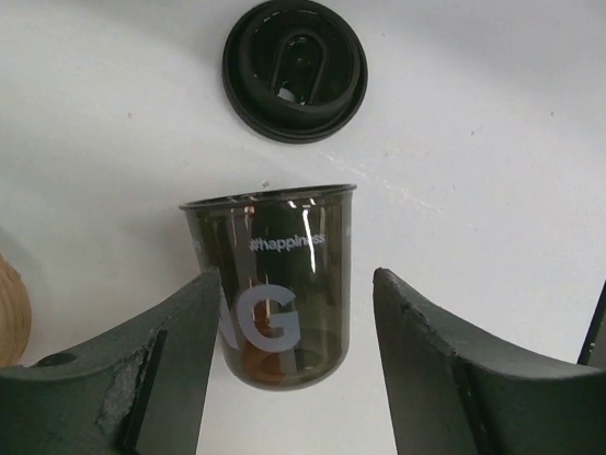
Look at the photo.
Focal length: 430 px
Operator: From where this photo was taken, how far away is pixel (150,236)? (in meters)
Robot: 0.246 m
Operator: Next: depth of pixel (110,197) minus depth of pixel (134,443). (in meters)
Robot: 0.169 m
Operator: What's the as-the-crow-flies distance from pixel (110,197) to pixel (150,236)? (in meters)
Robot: 0.031 m
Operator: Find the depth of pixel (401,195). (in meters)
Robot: 0.276 m
